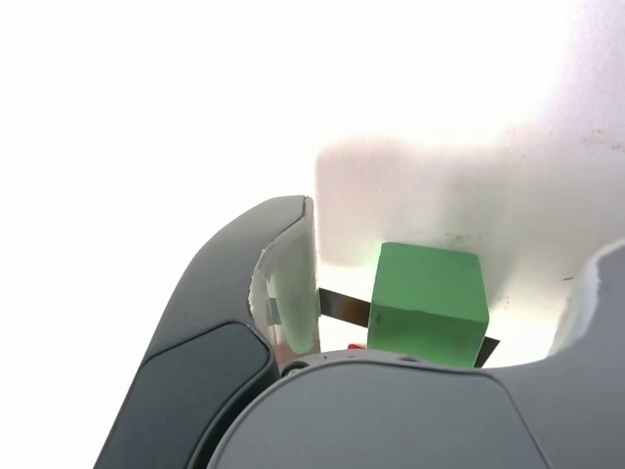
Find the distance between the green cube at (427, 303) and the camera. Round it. Around 13 centimeters.
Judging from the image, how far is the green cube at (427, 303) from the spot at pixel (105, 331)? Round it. I'd say 23 centimeters.
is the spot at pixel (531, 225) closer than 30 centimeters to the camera yes
